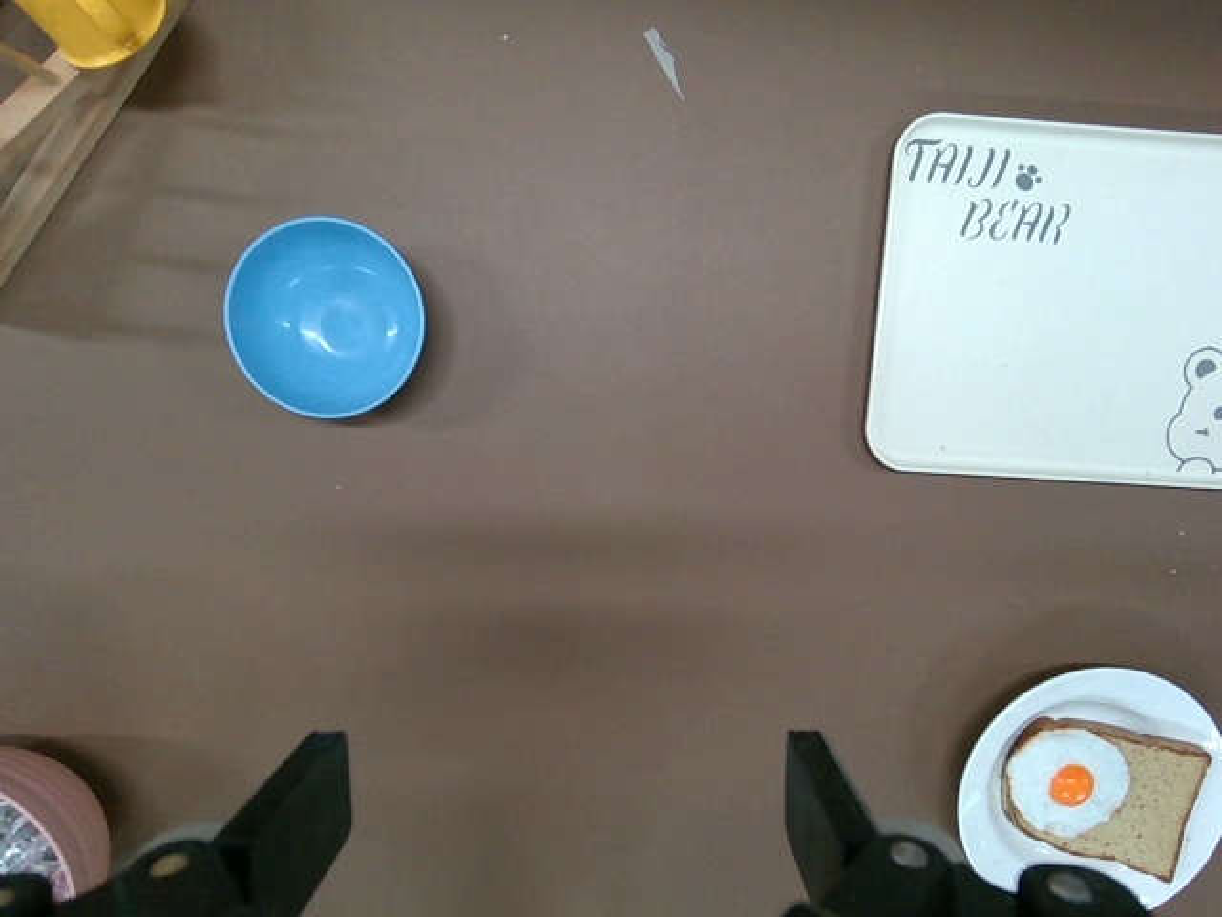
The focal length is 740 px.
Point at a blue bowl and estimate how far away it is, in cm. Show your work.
Position in the image: (325, 306)
Endpoints: (325, 216), (325, 417)
Size in the image = 417 - 216 = 201 px
True size ≈ 13.6 cm
Distance from the camera = focal length · true size / size in the image = 740 · 13.6 / 201 = 50.1 cm
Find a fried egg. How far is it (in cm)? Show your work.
Position in the image: (1066, 774)
Endpoints: (1028, 741), (1106, 819)
Size in the image = √((1106 - 1028)² + (819 - 741)²) = 110 px
True size ≈ 8.1 cm
Distance from the camera = focal length · true size / size in the image = 740 · 8.1 / 110 = 54.5 cm
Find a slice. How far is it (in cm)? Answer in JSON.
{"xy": [1142, 831], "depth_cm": 55.5}
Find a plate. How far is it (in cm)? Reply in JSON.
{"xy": [1131, 698], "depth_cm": 57.7}
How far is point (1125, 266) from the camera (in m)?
0.562
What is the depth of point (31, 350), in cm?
54.2
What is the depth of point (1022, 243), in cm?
55.7
